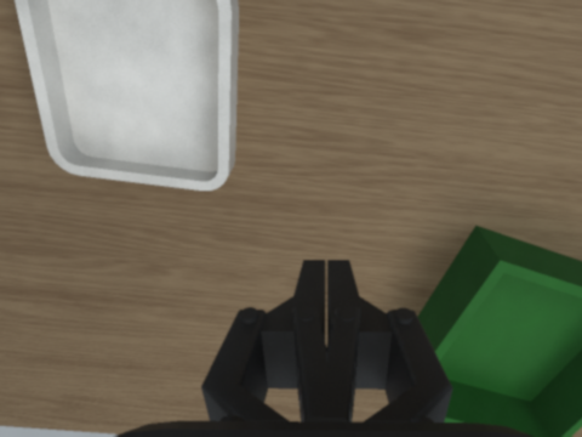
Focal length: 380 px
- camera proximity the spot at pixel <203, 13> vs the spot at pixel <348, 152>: The spot at pixel <203, 13>.
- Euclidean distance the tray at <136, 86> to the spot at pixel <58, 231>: 119 millimeters.
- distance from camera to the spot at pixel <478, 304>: 219 millimeters.
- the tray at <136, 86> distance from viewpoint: 212 millimeters.
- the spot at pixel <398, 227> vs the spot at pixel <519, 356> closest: The spot at pixel <398, 227>.
